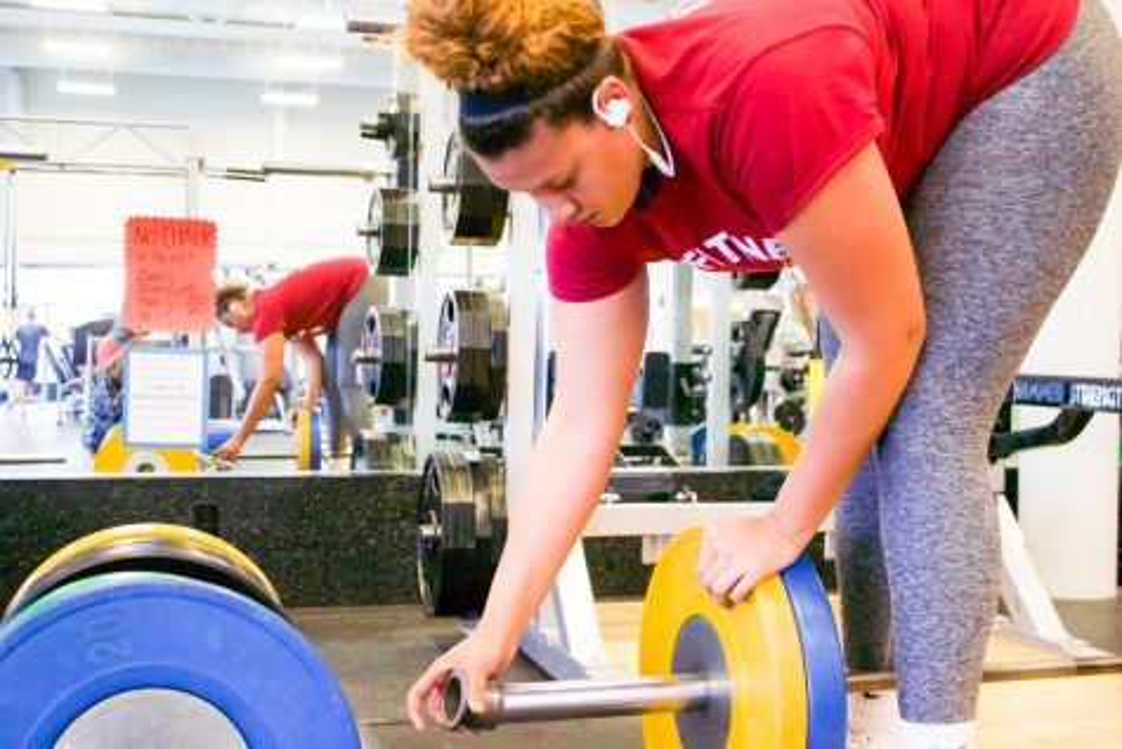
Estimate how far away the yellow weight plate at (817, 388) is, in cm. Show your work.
Endpoints: (816, 357), (812, 413)
Real size ≈ 14.5 cm
Apparent size = √((816 − 812)² + (413 − 357)²) = 56 px
Focal length ≈ 1160 px
Depth = focal length × real size ÷ apparent size = 1160 × 14.5 ÷ 56 = 300.4 cm
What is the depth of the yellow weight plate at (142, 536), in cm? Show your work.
Endpoints: (10, 600), (281, 598)
Real size ≈ 26.6 cm
Apparent size = √((281 − 10)² + (600 − 598)²) = 271 px
Depth = focal length × real size ÷ apparent size = 1160 × 26.6 ÷ 271 = 113.9 cm
